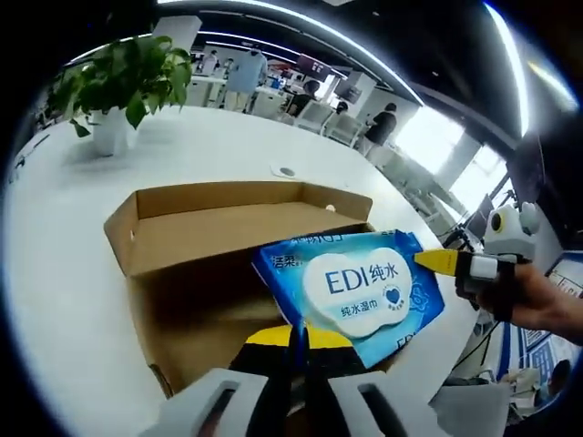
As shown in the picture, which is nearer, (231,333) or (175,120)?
(231,333)

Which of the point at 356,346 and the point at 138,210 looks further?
the point at 138,210

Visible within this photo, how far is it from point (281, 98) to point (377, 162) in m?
2.336

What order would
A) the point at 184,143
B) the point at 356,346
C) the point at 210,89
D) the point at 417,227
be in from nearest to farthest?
the point at 356,346
the point at 184,143
the point at 417,227
the point at 210,89

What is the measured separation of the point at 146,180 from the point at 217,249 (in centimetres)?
27.4

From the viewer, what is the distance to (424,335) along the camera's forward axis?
284 mm

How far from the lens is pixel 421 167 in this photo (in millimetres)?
3418

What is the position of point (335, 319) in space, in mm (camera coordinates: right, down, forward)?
(24, 56, 122)

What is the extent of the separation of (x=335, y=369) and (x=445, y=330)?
0.453 meters

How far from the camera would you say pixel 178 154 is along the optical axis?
348mm

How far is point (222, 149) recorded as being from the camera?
1.426 feet

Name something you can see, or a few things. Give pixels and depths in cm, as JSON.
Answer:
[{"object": "blue wipes pack", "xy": [352, 289], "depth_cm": 13.9}, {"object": "open shoe box", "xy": [196, 232], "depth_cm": 17.0}]

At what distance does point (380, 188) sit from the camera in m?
0.748

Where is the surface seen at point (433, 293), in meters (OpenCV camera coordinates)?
(0.139, 0.059, 0.160)

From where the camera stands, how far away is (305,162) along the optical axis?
580 mm

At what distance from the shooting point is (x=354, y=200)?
0.294 metres

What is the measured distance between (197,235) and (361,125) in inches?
130.87

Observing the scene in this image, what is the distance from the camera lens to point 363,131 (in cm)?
290.5
